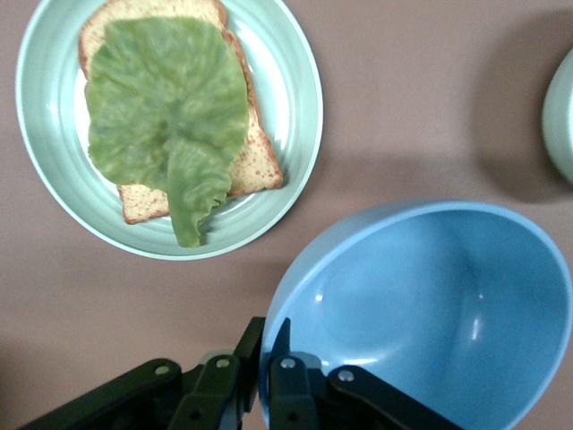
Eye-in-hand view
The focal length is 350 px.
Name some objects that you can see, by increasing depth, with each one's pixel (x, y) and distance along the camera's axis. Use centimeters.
green lettuce leaf: [166, 99]; 21.9 cm
bread slice: [257, 167]; 23.6 cm
light green plate: [53, 116]; 23.6 cm

